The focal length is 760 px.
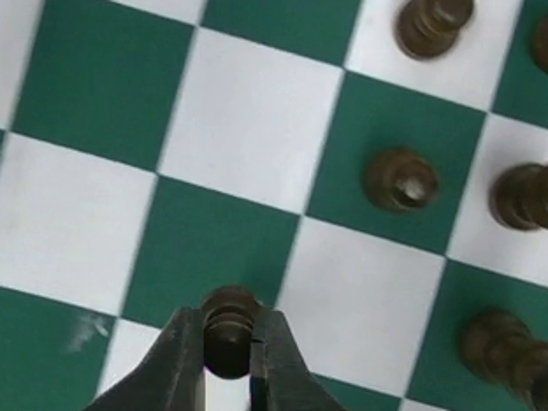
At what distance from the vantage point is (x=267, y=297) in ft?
0.61

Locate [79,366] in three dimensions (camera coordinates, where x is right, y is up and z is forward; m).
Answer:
(-0.048, -0.040, 0.186)

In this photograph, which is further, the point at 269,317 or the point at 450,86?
the point at 450,86

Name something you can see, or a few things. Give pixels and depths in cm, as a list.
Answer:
- green-and-white board (51, 211): 18.5 cm
- dark pawn (227, 336): 13.0 cm
- placed dark pawns (401, 181): 16.1 cm

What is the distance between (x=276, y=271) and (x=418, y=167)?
46 mm

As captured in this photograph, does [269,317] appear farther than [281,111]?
No

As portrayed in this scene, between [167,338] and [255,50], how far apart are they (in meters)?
0.09

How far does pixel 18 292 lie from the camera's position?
0.607 feet

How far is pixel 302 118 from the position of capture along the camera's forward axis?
185 mm

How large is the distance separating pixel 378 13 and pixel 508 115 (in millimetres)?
40

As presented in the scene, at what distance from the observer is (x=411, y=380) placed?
188 millimetres

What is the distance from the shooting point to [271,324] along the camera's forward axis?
132 millimetres

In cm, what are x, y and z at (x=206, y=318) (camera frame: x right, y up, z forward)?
(-1.2, -2.1, 13.8)

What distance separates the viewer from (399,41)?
0.604ft

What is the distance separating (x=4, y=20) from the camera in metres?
0.18

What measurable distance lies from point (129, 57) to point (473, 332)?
0.11 m

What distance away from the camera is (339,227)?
0.19 m
